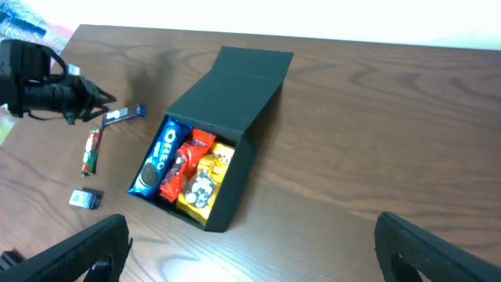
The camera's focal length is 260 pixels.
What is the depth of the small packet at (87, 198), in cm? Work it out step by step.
Physical span ≈ 7.7 cm
Edge pixels: (71, 195), (100, 202)
Apparent span = sqrt((100 - 71)^2 + (202 - 195)^2) = 30 px
Depth = focal length * physical span / apparent span = 260 * 7.7 / 30 = 66.7 cm
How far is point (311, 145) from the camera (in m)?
0.493
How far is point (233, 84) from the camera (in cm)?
57.9
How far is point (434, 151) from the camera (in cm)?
41.7
